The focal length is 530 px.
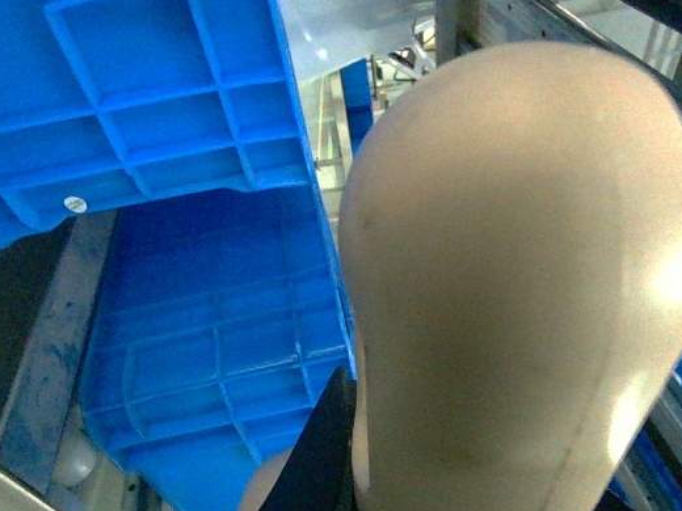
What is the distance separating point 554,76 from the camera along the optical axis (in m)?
0.05

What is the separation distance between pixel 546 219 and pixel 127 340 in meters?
0.35

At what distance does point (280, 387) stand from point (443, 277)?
0.961ft

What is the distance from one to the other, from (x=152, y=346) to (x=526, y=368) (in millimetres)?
325

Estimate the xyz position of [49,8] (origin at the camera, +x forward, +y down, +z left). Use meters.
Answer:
(0.183, -0.084, 0.099)

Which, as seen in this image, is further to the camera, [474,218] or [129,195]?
[129,195]

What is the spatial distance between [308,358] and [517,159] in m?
0.29

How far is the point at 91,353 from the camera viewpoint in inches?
13.60

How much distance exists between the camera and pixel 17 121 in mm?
192

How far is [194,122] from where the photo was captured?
0.702 feet

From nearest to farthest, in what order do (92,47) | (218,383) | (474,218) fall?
1. (474,218)
2. (92,47)
3. (218,383)

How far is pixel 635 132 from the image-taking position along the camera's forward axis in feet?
0.17

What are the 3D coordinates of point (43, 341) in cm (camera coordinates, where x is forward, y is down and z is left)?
(27.9, 4.5, 15.5)

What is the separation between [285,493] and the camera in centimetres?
6.7

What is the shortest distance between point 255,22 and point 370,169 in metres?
0.17

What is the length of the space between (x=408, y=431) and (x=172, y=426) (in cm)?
29.5

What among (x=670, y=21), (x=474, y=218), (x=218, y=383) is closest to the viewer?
(x=474, y=218)

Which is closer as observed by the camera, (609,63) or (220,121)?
(609,63)

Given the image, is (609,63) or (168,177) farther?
(168,177)

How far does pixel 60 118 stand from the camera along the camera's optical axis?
0.19 m

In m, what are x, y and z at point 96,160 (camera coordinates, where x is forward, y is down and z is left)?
(0.211, -0.038, 0.096)

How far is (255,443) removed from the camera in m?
0.33

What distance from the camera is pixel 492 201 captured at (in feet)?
0.17
